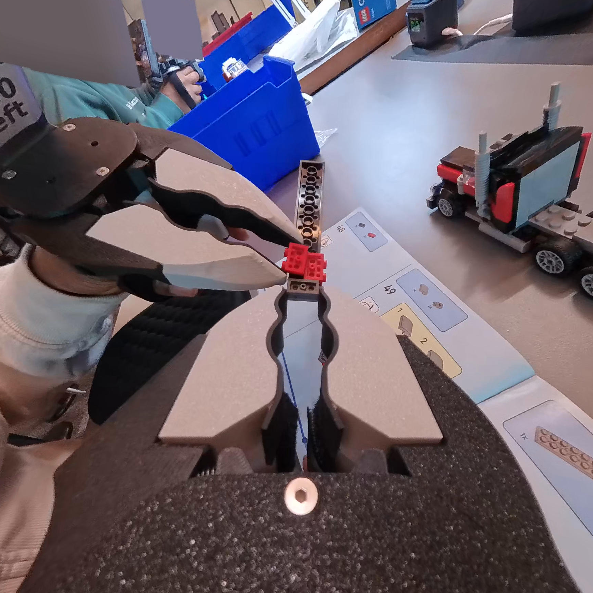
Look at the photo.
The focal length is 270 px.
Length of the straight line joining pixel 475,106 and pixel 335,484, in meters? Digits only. 0.373
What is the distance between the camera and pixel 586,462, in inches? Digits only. 3.9
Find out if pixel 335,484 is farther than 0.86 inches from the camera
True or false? true
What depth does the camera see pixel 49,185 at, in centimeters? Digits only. 13.9
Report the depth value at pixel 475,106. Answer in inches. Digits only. 11.2
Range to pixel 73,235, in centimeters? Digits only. 13.1
